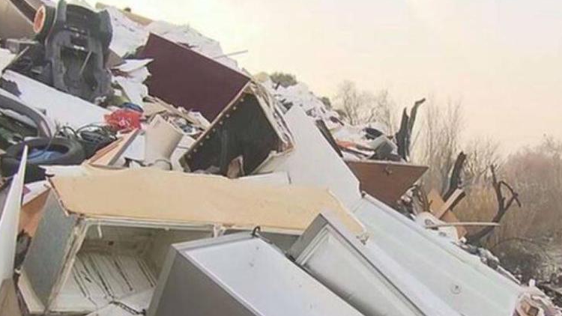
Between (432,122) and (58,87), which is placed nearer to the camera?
(58,87)

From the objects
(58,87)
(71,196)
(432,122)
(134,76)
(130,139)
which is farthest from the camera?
(432,122)

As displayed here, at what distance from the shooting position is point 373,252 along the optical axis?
1.82 meters

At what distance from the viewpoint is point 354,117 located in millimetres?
12926

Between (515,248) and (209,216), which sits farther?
(515,248)

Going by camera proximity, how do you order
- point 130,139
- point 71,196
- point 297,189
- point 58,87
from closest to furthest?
point 71,196 < point 297,189 < point 130,139 < point 58,87

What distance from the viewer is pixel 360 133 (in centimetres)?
568

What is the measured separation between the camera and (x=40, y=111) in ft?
10.7

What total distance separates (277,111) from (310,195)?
0.75 m

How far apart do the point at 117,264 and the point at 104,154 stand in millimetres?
744

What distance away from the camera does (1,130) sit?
9.47ft

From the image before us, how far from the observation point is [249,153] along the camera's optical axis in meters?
2.83

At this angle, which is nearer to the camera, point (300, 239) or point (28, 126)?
point (300, 239)

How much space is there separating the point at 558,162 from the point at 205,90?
12012 mm

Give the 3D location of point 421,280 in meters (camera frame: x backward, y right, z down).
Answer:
(-2.40, 0.52, 0.45)

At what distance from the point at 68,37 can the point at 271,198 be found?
6.91ft

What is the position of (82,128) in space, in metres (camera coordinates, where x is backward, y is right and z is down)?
(-3.19, -0.94, -0.14)

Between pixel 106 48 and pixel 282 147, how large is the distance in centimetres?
155

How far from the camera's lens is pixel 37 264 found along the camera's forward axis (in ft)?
5.61

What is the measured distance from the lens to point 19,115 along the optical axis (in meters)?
3.06

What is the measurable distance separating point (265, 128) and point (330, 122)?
3.00m

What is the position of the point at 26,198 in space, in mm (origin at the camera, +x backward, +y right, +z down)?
(-1979, -751, 121)

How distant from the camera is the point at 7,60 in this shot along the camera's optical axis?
12.3 ft
